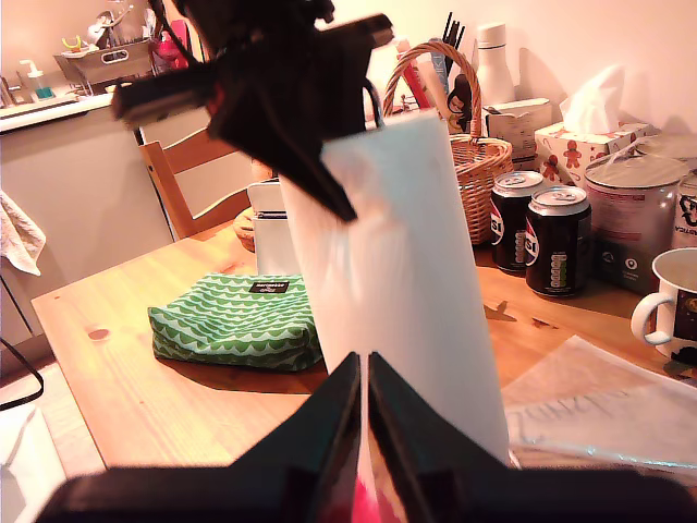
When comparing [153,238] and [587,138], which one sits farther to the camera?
[153,238]

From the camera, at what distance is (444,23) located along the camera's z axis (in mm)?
867

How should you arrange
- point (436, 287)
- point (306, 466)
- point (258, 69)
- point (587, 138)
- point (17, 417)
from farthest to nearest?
point (587, 138) > point (17, 417) > point (436, 287) > point (258, 69) > point (306, 466)

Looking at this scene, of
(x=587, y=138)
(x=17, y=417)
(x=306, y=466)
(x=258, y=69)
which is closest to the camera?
(x=306, y=466)

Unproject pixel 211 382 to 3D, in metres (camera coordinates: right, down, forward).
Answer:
(-0.153, 0.125, 0.522)

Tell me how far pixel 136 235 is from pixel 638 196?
1.782 meters

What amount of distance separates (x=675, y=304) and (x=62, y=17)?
214.8cm

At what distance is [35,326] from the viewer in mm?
1826

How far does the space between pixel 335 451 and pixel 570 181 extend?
0.696 metres

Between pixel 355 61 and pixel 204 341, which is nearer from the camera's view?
pixel 355 61

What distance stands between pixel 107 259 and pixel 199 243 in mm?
1209

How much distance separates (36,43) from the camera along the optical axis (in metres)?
1.789

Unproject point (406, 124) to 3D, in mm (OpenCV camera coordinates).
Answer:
(24, -65, 230)

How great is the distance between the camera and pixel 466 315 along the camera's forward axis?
25.7cm

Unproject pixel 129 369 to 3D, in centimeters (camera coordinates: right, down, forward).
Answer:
(-25.9, 12.1, 56.6)

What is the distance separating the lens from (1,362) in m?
1.785

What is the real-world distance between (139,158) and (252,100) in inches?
69.53

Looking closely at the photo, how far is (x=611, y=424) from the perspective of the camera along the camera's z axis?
0.399 metres

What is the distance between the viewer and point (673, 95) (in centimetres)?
63.7

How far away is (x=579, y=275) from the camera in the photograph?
0.550 meters

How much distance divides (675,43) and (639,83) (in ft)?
0.210

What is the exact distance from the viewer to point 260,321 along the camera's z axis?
1.766 ft

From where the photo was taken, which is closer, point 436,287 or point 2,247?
point 436,287
